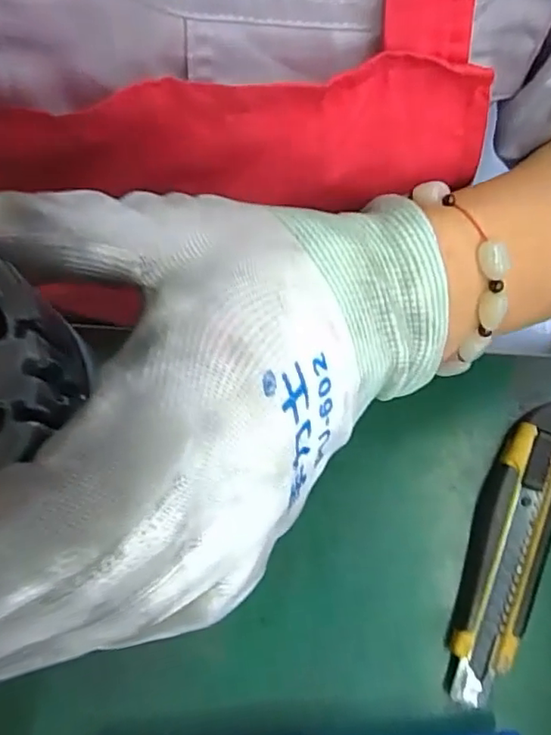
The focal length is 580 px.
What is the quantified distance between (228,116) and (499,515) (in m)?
0.237

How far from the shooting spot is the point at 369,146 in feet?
0.590

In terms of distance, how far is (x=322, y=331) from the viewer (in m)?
0.138

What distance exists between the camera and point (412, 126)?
0.176 m

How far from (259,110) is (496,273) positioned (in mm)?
84

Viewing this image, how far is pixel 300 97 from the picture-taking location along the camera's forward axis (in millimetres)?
163

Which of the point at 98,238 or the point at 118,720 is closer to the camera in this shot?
the point at 98,238

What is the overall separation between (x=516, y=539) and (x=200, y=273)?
24.6 cm

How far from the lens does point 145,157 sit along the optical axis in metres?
0.181

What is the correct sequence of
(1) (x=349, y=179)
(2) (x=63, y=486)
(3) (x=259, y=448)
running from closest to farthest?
(2) (x=63, y=486), (3) (x=259, y=448), (1) (x=349, y=179)

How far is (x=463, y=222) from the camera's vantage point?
0.177 metres

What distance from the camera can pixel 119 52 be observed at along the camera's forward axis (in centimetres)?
18.2

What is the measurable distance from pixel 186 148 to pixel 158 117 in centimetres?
1.2

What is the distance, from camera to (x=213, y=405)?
4.45 inches

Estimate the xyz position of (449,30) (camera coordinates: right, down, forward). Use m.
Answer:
(0.048, -0.092, 0.159)

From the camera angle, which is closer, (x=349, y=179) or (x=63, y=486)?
(x=63, y=486)

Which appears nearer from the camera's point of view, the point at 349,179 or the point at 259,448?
the point at 259,448

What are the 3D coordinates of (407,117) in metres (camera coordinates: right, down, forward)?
(0.040, -0.075, 0.174)

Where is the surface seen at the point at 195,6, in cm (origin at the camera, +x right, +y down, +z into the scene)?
(-2.2, -10.0, 16.2)

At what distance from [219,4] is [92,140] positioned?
2.07 inches

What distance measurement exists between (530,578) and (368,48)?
0.836 ft

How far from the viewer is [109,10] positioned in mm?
174

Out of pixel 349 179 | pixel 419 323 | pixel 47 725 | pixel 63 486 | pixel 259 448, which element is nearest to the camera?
pixel 63 486
